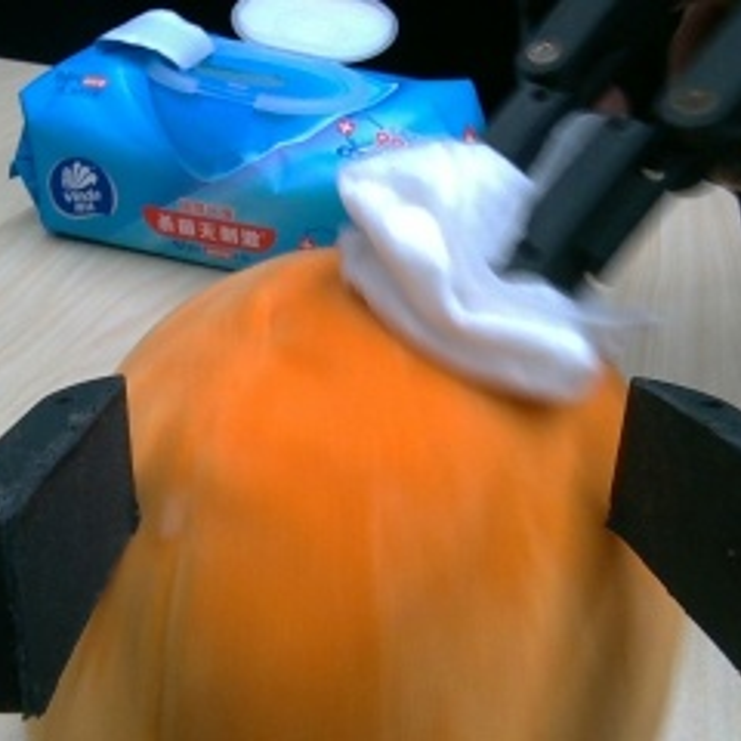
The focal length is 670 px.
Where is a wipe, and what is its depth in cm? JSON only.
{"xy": [439, 202], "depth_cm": 10.2}
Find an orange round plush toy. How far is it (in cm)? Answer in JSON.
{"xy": [381, 585], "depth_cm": 9.3}
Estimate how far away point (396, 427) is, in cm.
10.2
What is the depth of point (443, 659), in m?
0.092
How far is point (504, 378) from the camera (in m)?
0.106
